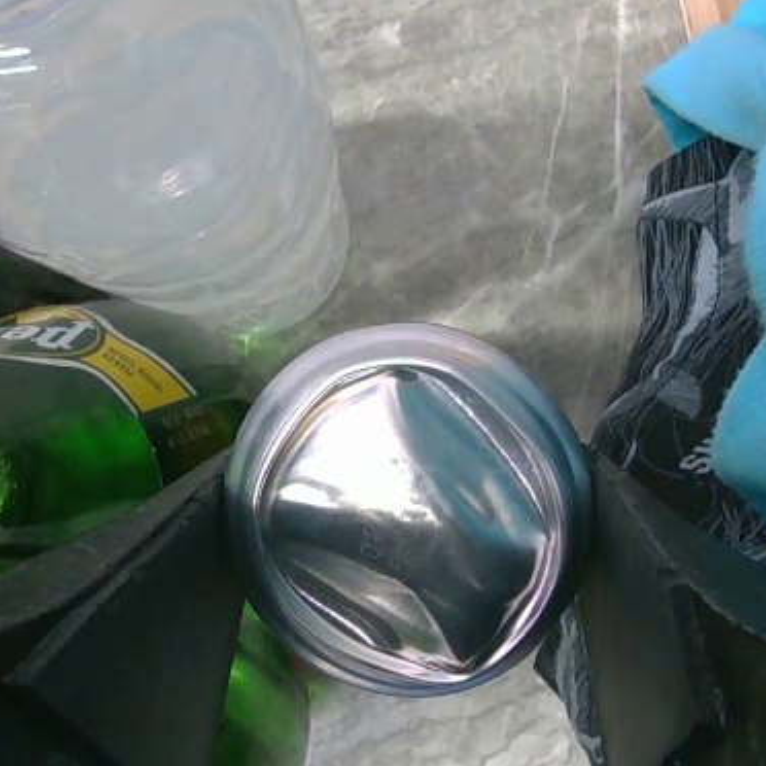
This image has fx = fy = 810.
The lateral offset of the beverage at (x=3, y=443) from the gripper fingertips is 56 millimetres left.
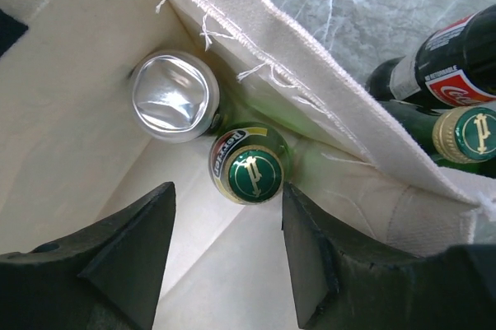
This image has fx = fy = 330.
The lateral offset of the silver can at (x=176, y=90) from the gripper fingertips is 31 millimetres left.
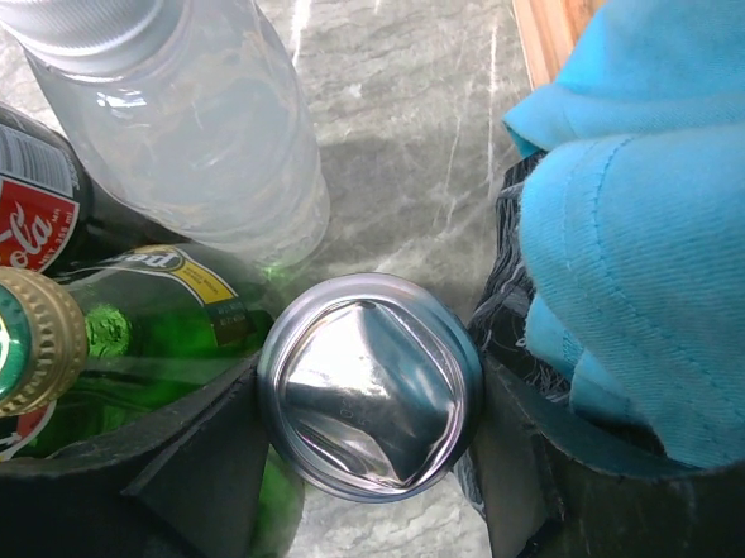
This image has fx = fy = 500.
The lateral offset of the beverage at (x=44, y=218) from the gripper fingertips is 97 millimetres left.
